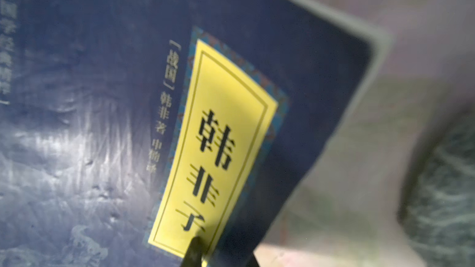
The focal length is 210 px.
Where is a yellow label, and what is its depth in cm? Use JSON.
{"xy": [230, 107], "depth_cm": 7.3}
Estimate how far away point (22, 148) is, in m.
0.086
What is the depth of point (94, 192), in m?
0.091
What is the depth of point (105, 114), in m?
0.081
